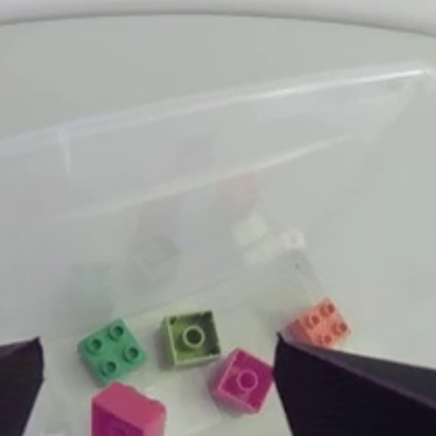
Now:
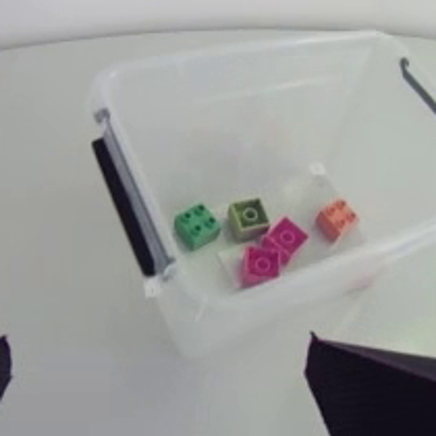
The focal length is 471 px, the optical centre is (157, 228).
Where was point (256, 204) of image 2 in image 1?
[204, 320]
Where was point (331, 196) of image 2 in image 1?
[312, 291]
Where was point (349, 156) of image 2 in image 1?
[345, 233]
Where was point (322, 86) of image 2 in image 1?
[327, 149]
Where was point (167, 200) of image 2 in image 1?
[69, 314]
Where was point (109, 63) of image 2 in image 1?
[5, 66]
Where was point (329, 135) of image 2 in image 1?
[320, 208]
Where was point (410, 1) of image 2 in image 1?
out of view
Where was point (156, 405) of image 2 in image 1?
out of view
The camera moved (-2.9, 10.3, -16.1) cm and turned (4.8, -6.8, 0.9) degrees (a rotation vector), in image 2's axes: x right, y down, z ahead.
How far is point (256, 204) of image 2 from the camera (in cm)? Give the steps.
Same point in image 1: (204, 320)
Lens distortion: small
Corrected for the turn = (204, 320) rotated by (-4.8, 6.8, -0.9) degrees = (265, 363)
Disparity in y = 363 - 204 = 159 px
Pixels from centre = 363 - 228 = 135 px
Depth = (focal length * move down - pixels from centre * move ahead) / disparity = (471 * 10.3 - 135 * (-16.1)) / 159 = (4851.3 - (-2173.5)) / 159 = 7024.8 / 159 = 44.2 cm
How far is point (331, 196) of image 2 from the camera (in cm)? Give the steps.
Same point in image 1: (312, 291)
Lens distortion: too large to triangulate
Depth ≈ 48.8 cm
